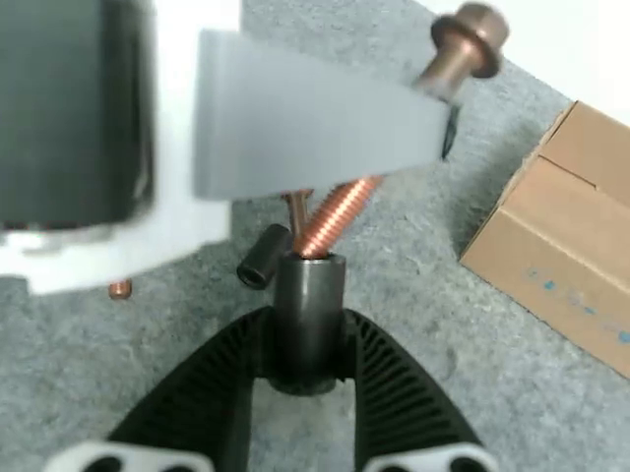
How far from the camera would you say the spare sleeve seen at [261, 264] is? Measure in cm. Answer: Approximately 22.9 cm.
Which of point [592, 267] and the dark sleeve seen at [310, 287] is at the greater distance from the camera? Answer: Point [592, 267].
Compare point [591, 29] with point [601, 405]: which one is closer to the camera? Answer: Point [601, 405].
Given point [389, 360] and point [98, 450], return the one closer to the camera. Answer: Point [98, 450].
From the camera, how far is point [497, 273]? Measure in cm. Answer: Approximately 25.5 cm.
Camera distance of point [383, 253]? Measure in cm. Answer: Approximately 26.4 cm.
